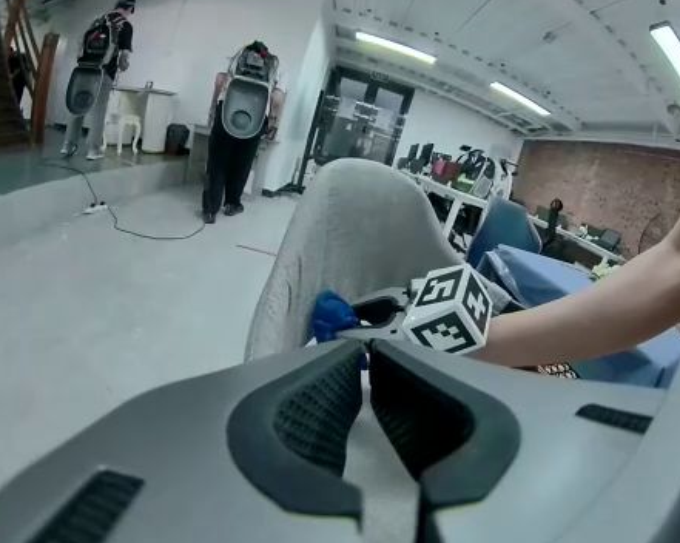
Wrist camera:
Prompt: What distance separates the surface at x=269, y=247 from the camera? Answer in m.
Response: 1.81

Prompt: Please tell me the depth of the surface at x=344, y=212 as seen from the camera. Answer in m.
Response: 0.33

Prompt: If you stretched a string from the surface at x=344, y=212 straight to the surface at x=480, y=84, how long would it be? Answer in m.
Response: 5.11

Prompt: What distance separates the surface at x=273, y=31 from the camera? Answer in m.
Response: 1.90

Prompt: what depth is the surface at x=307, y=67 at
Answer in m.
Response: 2.34

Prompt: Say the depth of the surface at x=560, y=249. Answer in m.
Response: 2.67

